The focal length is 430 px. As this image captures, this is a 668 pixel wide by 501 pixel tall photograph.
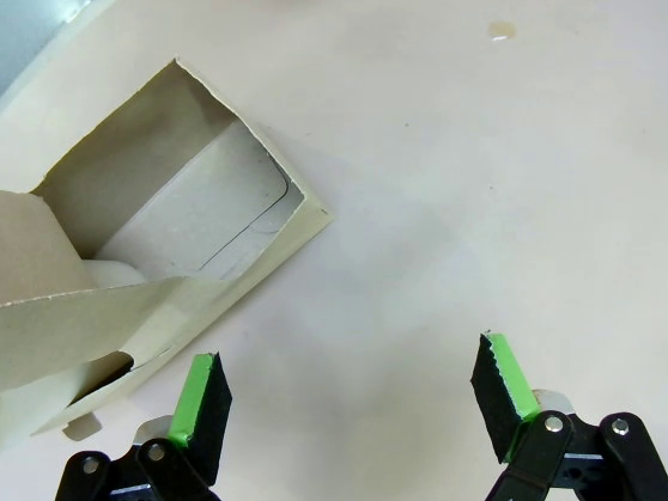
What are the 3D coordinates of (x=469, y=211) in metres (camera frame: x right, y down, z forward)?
(0.076, -0.022, 0.233)

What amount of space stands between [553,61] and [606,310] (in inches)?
6.11

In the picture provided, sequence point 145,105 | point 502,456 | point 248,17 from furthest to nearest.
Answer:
point 248,17
point 145,105
point 502,456

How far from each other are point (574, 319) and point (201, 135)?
0.787 ft

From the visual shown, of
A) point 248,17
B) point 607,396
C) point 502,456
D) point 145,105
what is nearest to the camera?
point 502,456

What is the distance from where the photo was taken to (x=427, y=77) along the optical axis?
240 mm

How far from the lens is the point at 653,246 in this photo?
217mm

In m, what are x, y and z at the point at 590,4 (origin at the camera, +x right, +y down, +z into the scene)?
(0.178, -0.169, 0.227)

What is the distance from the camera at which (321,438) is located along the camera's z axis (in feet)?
0.779

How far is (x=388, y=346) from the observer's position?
23.5 centimetres

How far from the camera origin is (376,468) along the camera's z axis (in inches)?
9.14

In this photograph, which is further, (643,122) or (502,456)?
(643,122)

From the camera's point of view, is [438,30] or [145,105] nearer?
[145,105]

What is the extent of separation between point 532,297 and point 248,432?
0.602 feet

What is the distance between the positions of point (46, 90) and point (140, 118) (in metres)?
0.180

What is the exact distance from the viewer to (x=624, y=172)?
0.221 m

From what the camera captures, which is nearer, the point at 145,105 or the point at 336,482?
the point at 145,105

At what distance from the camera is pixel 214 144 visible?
25.2cm

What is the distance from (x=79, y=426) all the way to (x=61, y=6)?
5.692ft

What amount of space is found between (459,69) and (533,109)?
50mm

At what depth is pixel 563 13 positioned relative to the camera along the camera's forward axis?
230mm

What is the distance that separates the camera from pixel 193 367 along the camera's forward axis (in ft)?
0.396

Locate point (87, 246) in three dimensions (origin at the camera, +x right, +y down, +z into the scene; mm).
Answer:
(-154, -2, 242)
